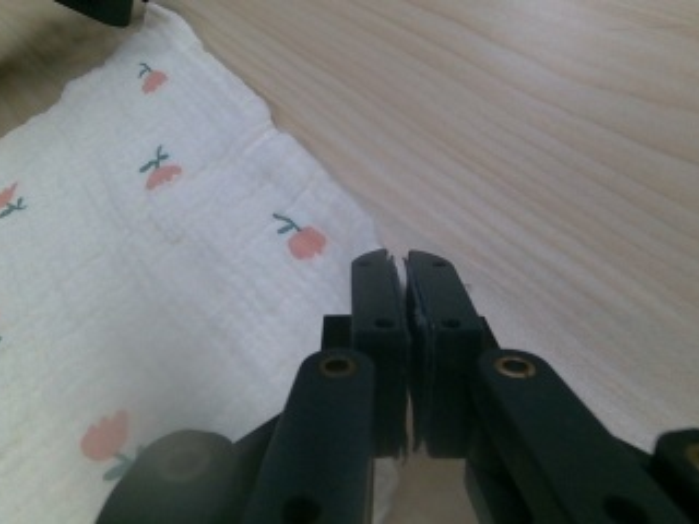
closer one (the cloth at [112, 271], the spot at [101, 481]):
The spot at [101, 481]
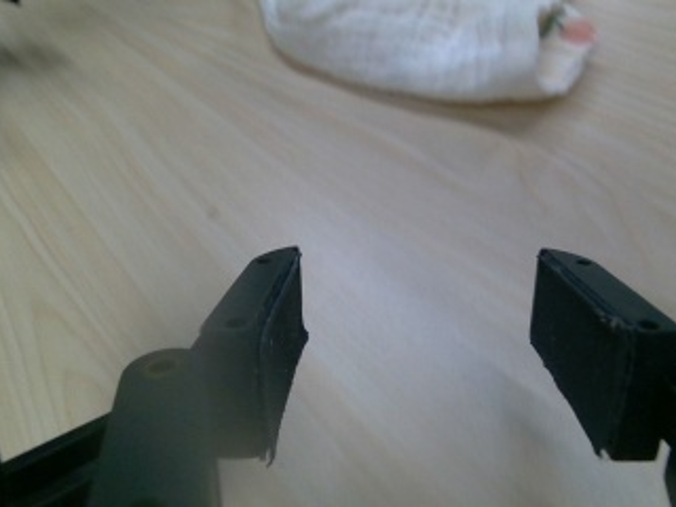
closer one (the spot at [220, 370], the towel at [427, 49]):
The spot at [220, 370]
